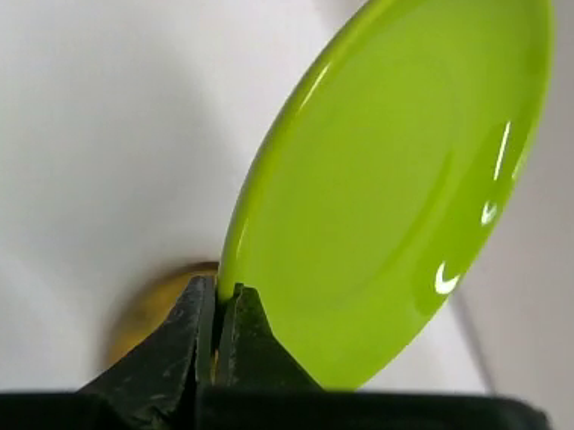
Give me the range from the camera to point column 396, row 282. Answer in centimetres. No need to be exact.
About 21 cm
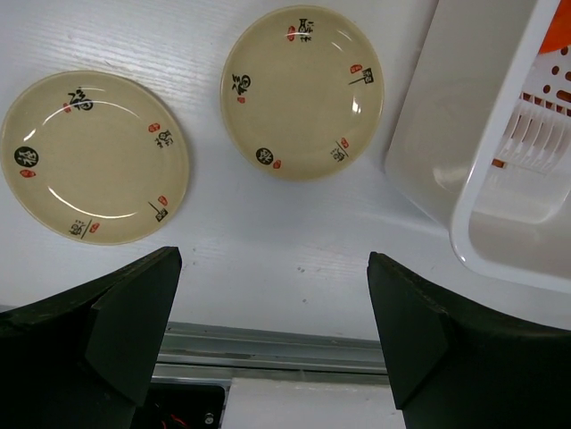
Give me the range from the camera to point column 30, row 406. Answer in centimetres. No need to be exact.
About 7 cm
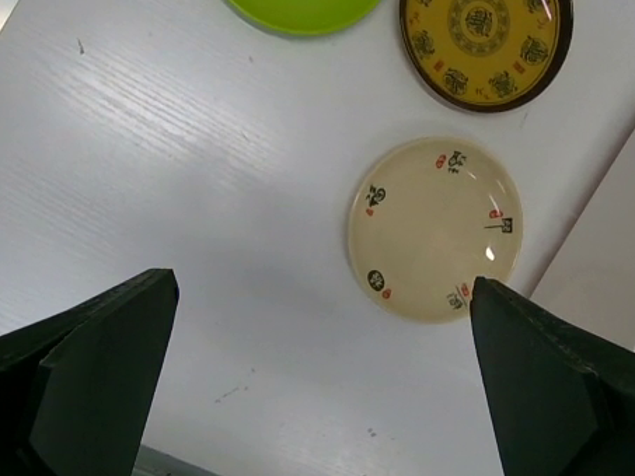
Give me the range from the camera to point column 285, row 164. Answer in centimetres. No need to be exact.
About 42 cm
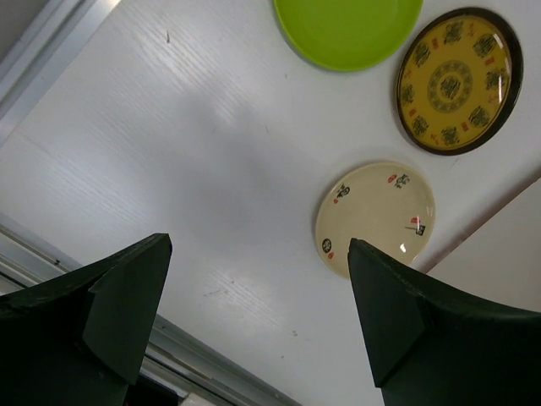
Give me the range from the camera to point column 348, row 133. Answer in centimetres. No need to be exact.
About 36 cm
